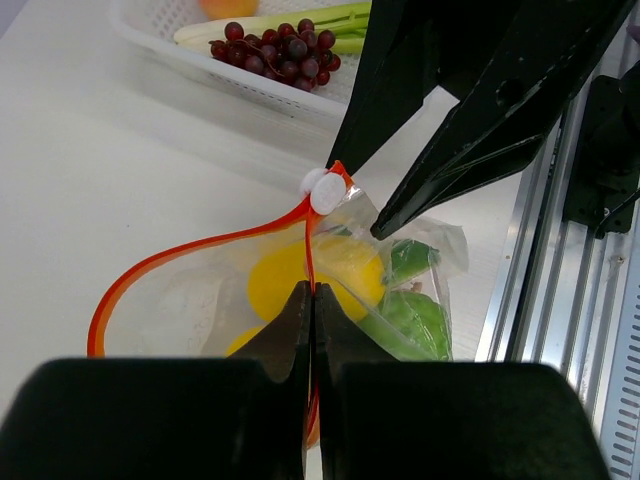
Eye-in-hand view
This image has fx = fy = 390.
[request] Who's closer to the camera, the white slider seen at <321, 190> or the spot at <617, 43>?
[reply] the white slider seen at <321, 190>
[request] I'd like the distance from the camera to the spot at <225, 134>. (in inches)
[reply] 18.7 in
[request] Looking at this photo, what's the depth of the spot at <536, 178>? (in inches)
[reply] 17.9 in
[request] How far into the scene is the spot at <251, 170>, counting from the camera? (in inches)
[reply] 18.2 in
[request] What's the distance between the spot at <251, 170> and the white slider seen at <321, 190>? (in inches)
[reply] 13.2 in
